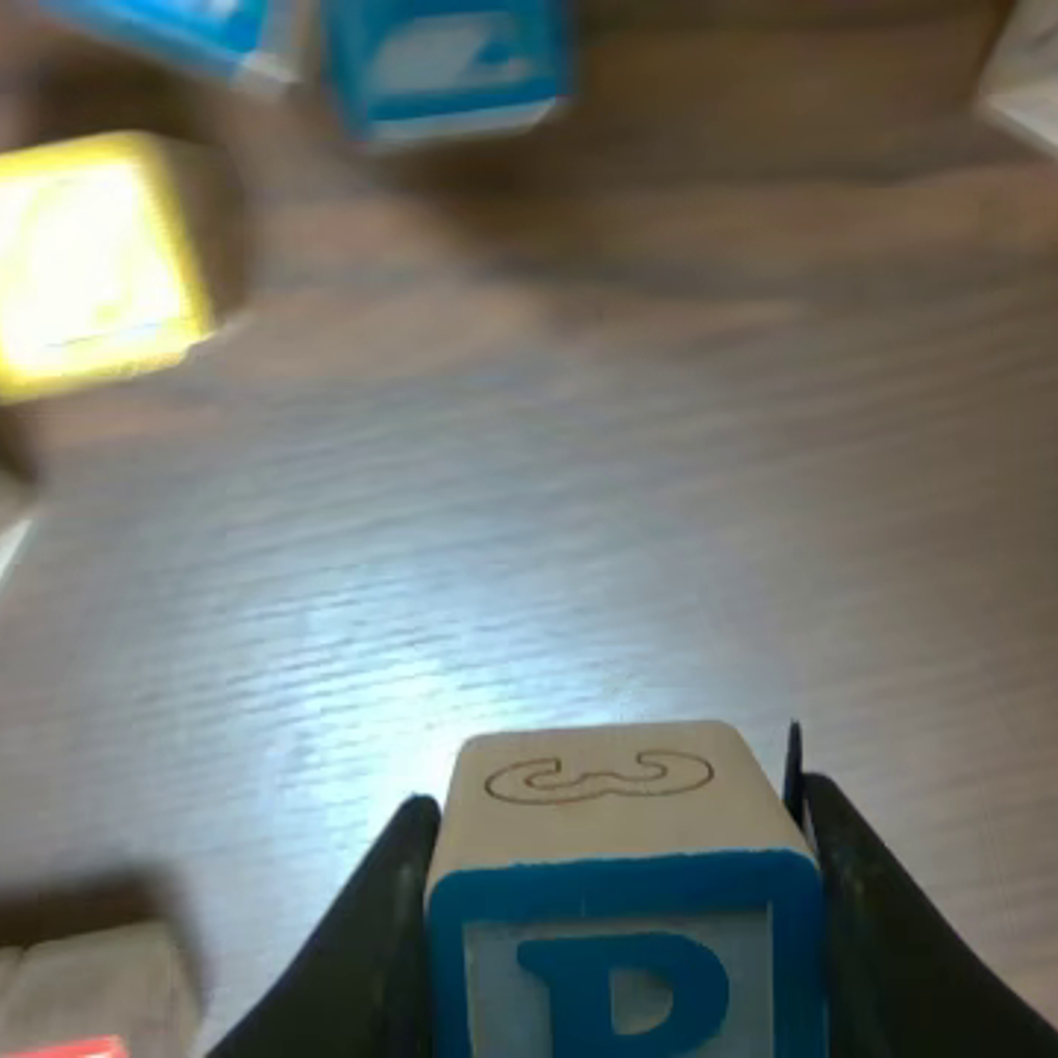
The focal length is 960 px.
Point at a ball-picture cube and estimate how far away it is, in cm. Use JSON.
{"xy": [57, 221], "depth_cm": 12.8}
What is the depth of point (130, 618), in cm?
17.9
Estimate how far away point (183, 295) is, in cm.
13.2
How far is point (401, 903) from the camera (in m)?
0.07
